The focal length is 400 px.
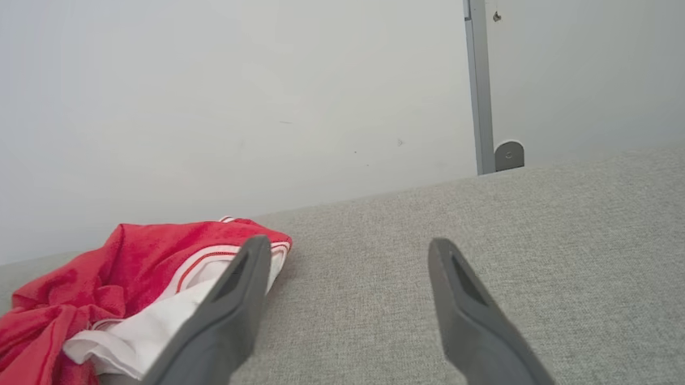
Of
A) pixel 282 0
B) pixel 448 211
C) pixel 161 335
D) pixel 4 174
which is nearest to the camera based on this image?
pixel 161 335

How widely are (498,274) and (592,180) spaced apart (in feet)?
0.429

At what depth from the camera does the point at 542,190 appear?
301 millimetres

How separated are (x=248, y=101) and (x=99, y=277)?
0.327 meters

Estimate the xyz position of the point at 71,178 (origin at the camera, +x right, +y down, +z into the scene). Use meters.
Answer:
(-0.407, -0.020, 0.597)

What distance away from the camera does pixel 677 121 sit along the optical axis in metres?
0.603

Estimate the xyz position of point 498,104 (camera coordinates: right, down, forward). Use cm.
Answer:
(23.8, -13.4, 60.8)

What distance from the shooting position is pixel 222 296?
0.292 feet

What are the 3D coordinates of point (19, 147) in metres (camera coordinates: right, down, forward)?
(-0.472, -0.066, 0.574)

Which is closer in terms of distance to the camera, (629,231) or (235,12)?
(629,231)

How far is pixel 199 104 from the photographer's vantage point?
21.23 inches

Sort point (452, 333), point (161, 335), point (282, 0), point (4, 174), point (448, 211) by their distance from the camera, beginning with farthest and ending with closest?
point (4, 174), point (282, 0), point (448, 211), point (161, 335), point (452, 333)

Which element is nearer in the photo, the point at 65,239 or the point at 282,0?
the point at 282,0

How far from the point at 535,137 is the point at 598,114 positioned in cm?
9.7

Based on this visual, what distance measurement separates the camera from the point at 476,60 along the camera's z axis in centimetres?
53.4

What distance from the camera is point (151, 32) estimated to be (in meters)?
0.495

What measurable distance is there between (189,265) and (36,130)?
477mm

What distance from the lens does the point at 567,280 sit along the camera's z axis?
8.57 inches

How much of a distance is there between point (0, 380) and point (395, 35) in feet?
1.559

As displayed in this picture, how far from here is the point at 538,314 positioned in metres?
0.203

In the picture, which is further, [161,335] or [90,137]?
[90,137]

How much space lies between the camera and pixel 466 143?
0.557 metres

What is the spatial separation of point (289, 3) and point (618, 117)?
0.519 meters
